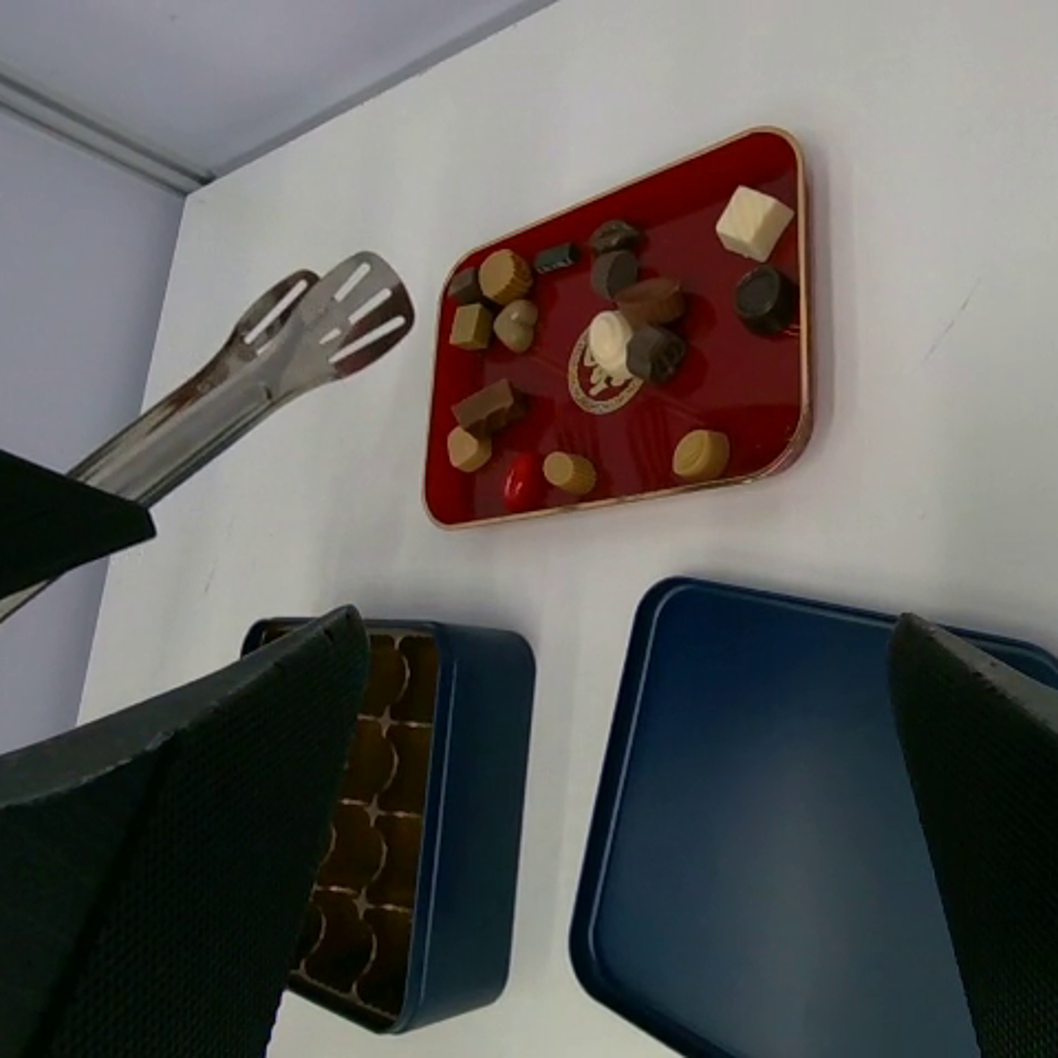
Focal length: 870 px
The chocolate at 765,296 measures 0.027 m across.
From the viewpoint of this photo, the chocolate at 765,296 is 0.373 m away.
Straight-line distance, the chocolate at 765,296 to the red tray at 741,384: 0.040 m.
